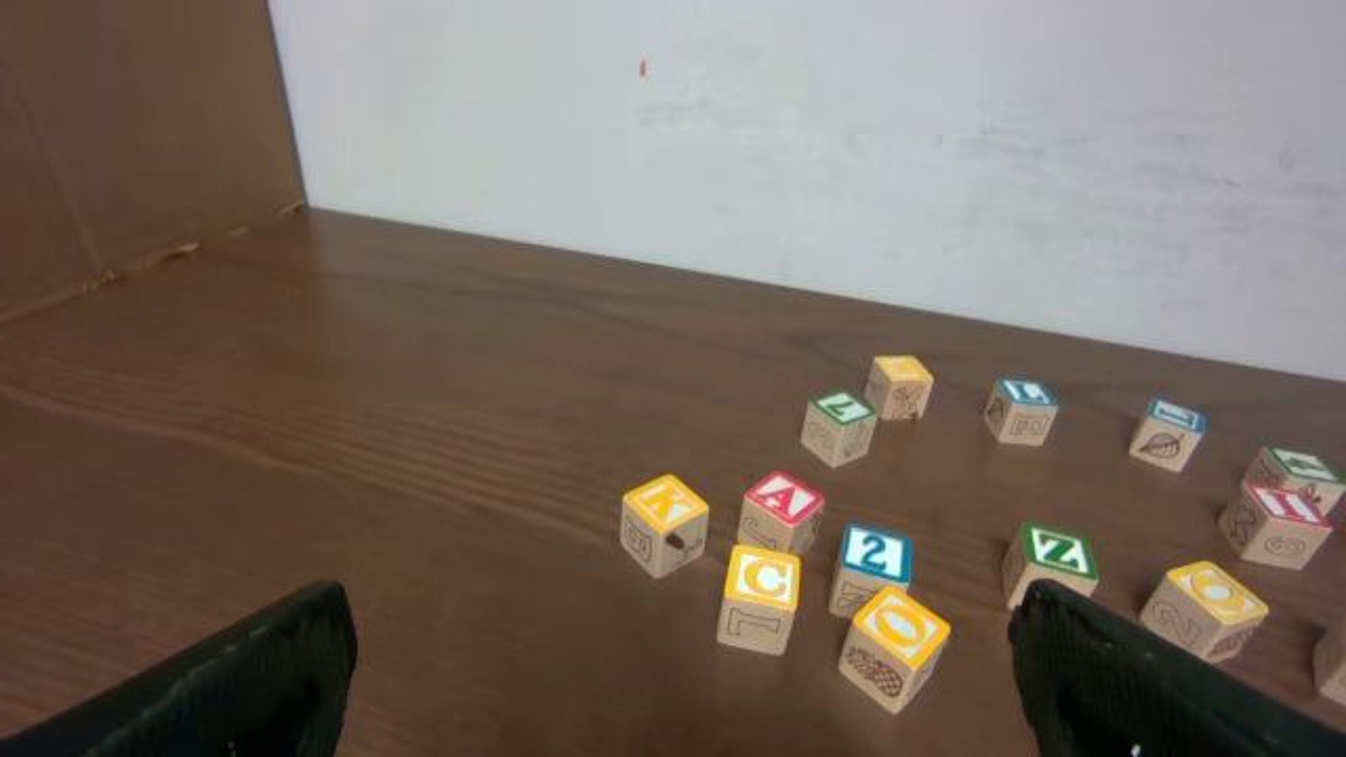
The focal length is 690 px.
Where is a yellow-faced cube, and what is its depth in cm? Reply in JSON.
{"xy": [899, 387], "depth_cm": 43.2}
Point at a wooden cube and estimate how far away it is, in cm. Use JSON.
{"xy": [1204, 610], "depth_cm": 28.7}
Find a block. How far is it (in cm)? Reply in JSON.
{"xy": [899, 631], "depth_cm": 26.5}
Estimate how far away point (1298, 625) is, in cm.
32.3
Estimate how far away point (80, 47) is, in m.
0.474
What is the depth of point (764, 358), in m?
0.501
